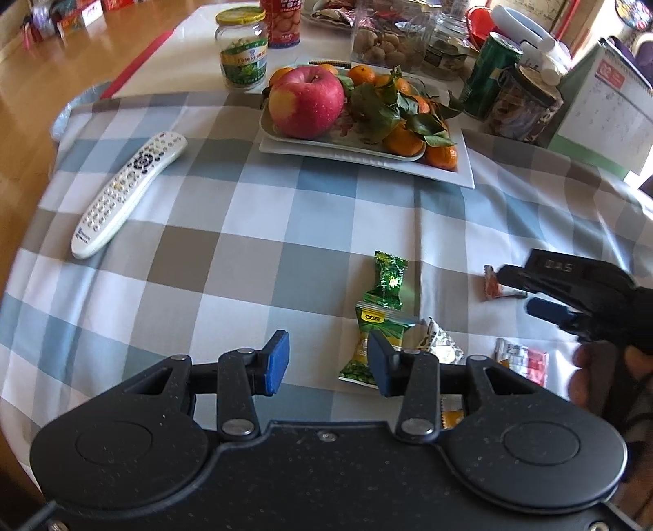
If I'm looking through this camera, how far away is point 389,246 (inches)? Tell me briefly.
Approximately 11.5 in.
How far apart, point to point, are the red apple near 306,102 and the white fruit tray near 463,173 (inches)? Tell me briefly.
roughly 7.6 in
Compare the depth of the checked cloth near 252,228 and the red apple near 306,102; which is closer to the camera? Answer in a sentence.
The closer one is the red apple.
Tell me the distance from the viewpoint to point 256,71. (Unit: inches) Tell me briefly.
Looks like 13.7 in.
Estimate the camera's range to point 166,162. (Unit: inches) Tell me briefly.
Close to 11.5 in.
